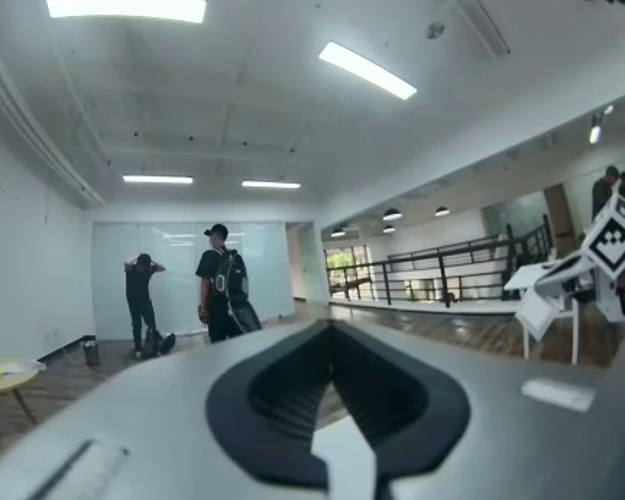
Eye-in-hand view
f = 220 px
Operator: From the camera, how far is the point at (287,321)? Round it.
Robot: 13 feet
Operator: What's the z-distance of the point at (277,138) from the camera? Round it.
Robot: 12 feet
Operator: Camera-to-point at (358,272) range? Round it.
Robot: 16 feet
